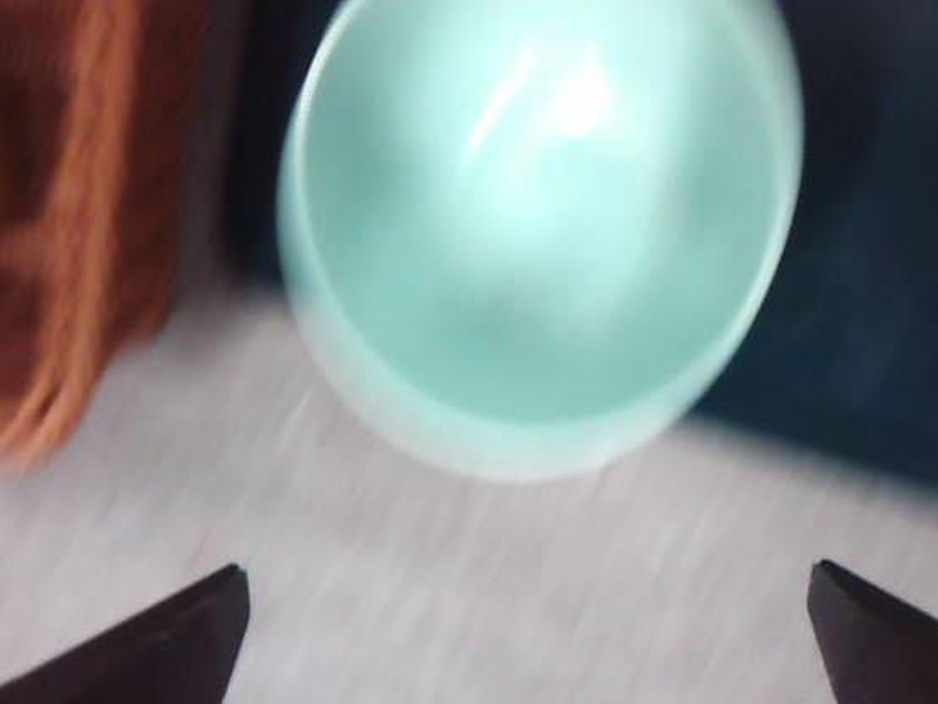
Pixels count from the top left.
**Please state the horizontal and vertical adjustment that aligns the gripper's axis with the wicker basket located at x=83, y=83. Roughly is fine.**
left 5 in, then up 3 in

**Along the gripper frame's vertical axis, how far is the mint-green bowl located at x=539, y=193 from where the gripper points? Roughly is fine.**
up 2 in

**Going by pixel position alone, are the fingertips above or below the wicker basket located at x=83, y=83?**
below

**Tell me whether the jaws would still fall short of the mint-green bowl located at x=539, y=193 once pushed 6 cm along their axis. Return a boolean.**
true

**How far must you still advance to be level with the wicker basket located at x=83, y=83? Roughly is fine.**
4 in

